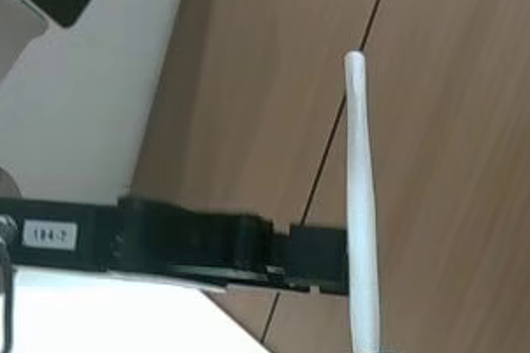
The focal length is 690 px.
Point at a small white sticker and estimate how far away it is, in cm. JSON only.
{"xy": [50, 232], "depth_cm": 26.4}
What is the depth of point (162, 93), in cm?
122.6
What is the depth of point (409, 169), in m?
0.688
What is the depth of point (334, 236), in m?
0.256
